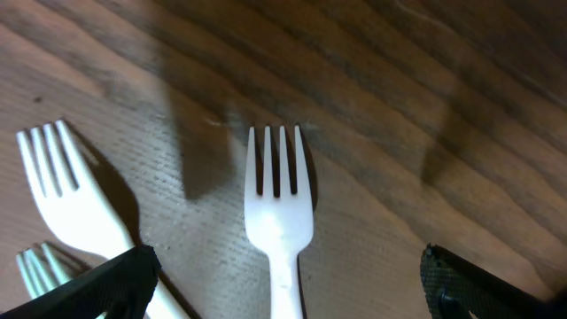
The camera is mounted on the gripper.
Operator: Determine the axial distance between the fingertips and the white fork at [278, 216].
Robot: ~2.1 cm
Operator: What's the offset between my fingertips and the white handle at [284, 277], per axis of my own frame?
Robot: 0.0 cm right, 3.4 cm down, 2.3 cm forward
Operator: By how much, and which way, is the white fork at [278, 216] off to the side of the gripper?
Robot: 0.2 cm left
